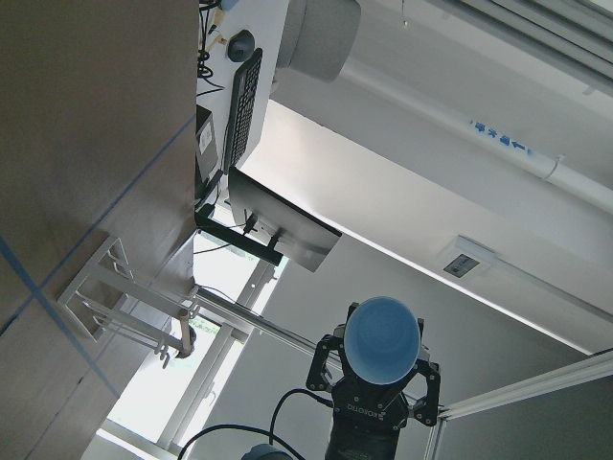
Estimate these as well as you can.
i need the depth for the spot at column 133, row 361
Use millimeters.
1227
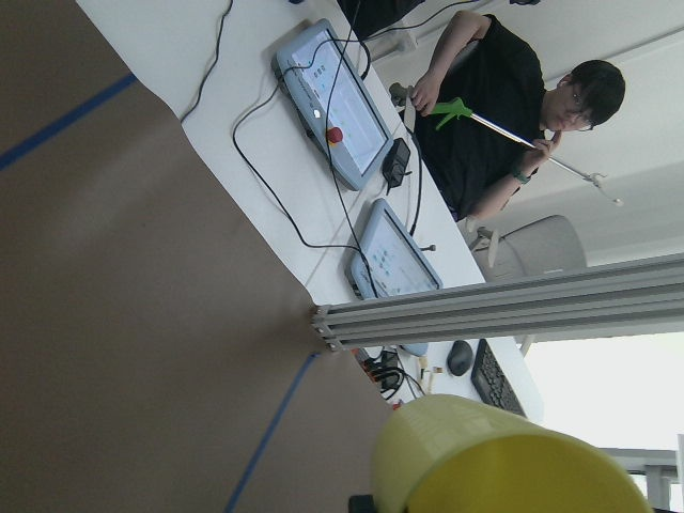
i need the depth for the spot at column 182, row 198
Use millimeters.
540
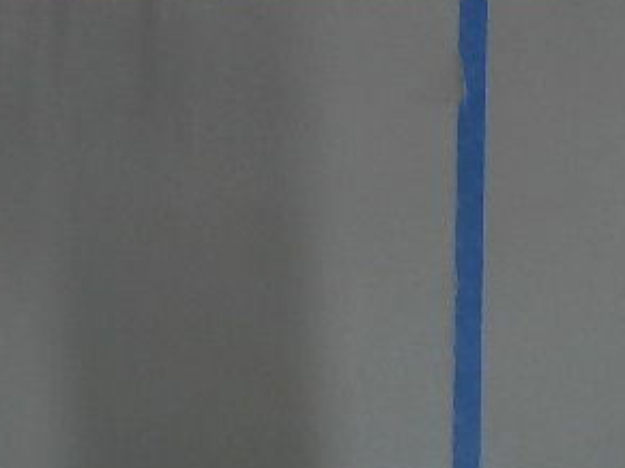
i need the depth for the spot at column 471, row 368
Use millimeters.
351
